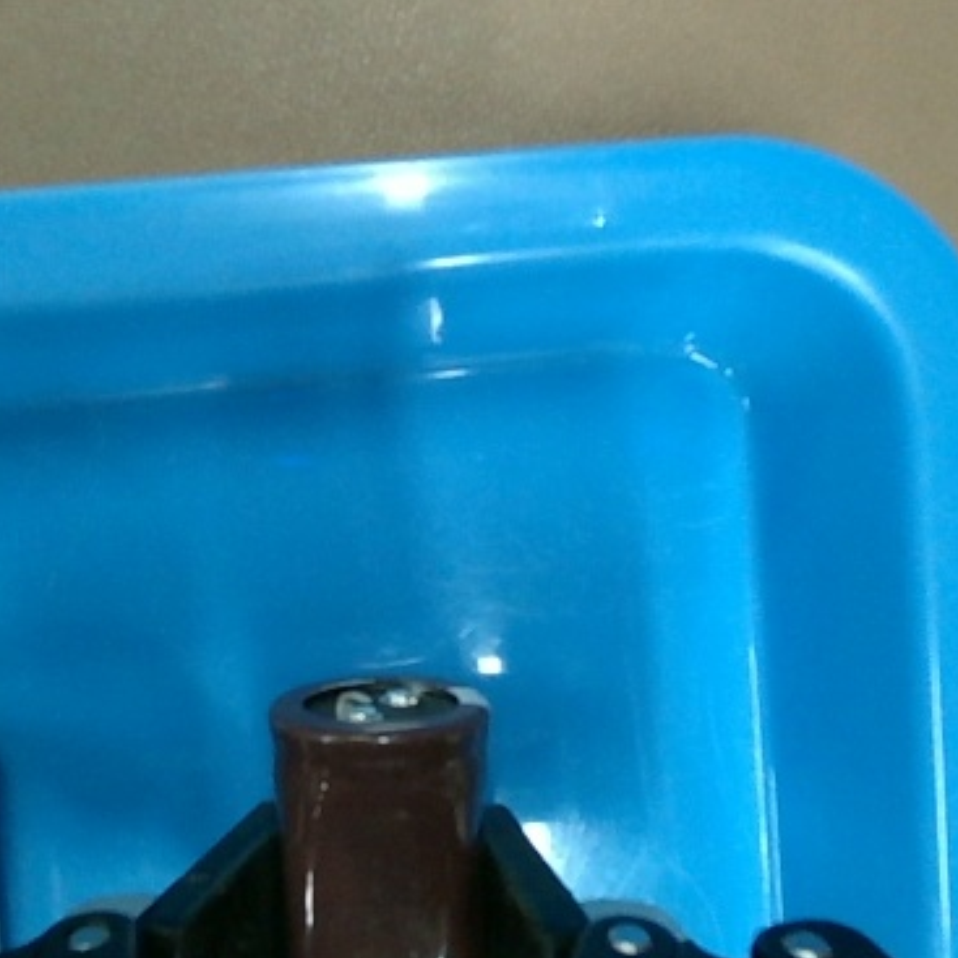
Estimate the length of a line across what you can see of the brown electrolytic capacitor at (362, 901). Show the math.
Real size: about 2.4 cm
Edges: (285, 901), (473, 901)
Size in pixels = 473 - 285 = 188 px
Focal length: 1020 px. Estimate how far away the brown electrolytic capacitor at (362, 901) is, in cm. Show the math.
Distance = focal length * real size / size in pixels = 1020 * 2.4 / 188 = 13.0 cm
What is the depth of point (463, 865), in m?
0.13
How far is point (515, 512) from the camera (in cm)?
15.2
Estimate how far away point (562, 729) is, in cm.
15.6
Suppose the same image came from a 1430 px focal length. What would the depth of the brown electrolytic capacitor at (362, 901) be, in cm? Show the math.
Distance = focal length * real size / size in pixels = 1430 * 2.4 / 188 = 18.3 cm
